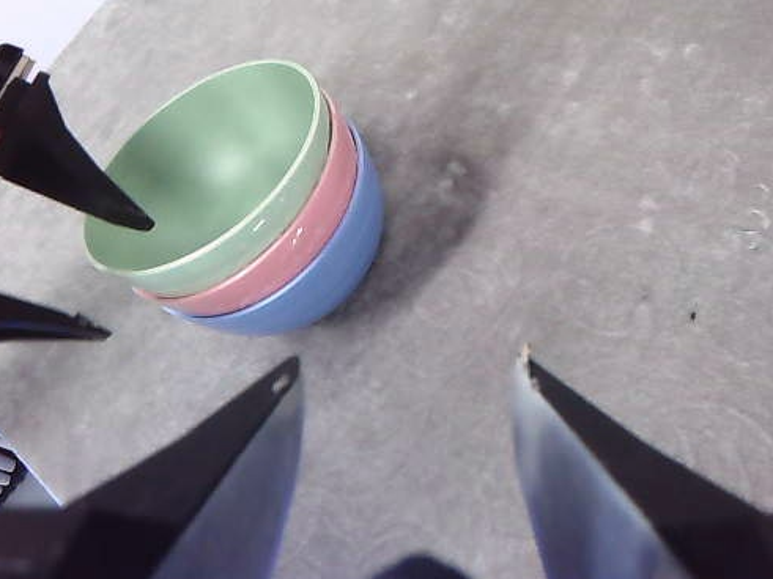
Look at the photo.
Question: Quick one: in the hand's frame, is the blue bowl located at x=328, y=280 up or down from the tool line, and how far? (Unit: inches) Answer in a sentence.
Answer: The gripper's vertical error to the blue bowl located at x=328, y=280, expressed in its own frame, is 3.2 inches down.

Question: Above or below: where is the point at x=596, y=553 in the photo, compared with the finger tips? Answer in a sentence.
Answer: The point at x=596, y=553 appears below the finger tips in the photo.

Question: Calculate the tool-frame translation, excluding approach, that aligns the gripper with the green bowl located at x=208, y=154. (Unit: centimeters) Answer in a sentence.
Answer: The alignment correction needed for the green bowl located at x=208, y=154 in the end effector's frame is 12.5 centimeters left and 4.0 centimeters down.

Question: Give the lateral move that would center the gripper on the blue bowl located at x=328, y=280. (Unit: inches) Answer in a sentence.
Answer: In the left-right direction, the blue bowl located at x=328, y=280 is displaced from the claw by 1.6 inches left.

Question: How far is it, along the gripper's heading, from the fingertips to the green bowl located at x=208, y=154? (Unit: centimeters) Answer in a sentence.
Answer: Along the gripper's pointing direction, the green bowl located at x=208, y=154 lies ahead of the fingertips by 31.7 centimeters.

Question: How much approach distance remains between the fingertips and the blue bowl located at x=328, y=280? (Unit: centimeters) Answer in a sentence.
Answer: To be level with the blue bowl located at x=328, y=280, the gripper must still advance 21.6 centimeters.

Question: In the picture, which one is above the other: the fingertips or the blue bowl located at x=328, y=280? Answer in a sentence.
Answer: In the picture, the blue bowl located at x=328, y=280 is above the fingertips.

